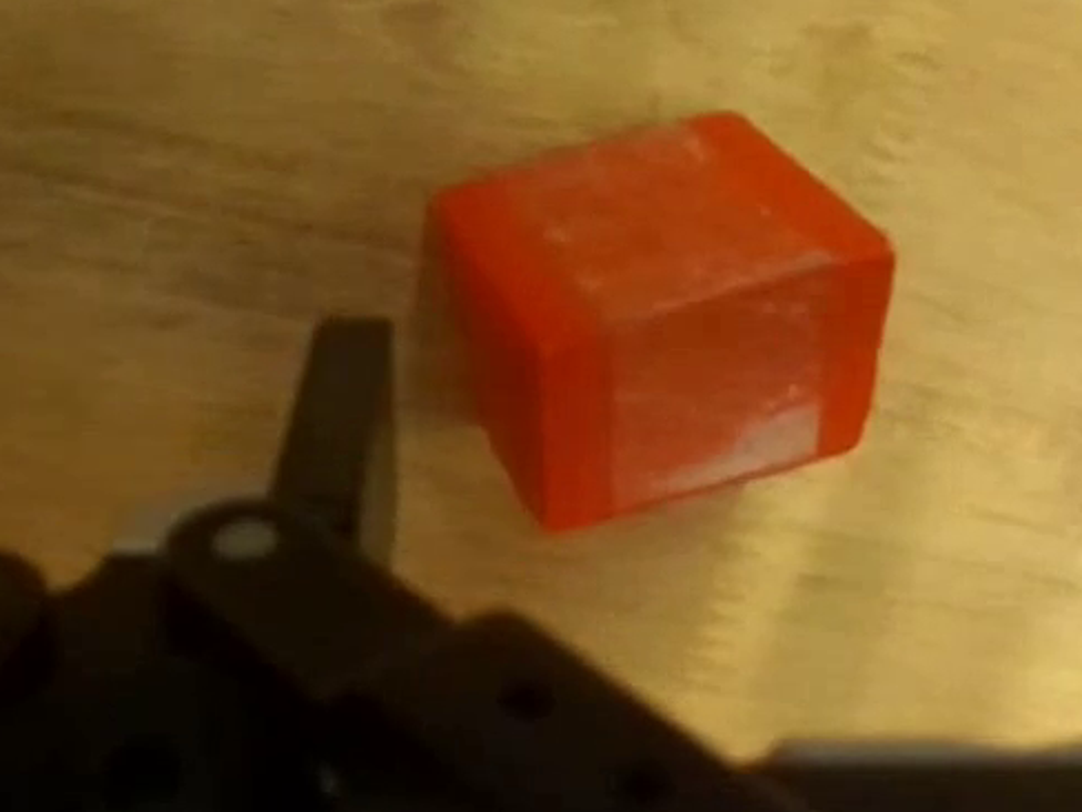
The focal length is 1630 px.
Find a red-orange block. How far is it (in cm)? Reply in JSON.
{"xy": [670, 325], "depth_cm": 16.4}
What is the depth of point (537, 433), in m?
0.170
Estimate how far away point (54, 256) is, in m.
0.184
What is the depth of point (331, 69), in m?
0.189
